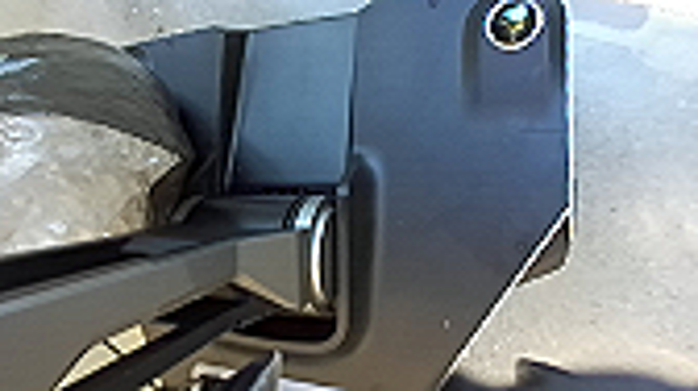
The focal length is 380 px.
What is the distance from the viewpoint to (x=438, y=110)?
0.40 metres

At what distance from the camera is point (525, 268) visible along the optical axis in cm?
36.2

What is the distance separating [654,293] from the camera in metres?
0.57

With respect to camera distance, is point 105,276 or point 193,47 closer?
point 105,276

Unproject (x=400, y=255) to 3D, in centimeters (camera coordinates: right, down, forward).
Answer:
(5.5, 6.3, 39.2)

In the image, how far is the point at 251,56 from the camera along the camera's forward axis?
0.53 meters

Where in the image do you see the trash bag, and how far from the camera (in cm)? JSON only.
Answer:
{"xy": [76, 172], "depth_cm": 30.9}

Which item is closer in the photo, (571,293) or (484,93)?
(484,93)

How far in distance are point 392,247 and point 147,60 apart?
43.7 centimetres

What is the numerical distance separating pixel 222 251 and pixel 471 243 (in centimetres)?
24.1

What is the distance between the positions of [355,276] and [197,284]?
0.19m

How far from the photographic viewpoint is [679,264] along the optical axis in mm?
559

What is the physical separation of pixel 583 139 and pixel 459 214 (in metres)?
0.35

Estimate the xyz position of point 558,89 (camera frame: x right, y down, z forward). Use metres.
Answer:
(0.202, -0.102, 0.360)

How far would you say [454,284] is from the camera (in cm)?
37.8

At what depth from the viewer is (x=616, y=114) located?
575 mm

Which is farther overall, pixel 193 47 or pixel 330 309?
pixel 193 47

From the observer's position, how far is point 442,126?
0.39 meters
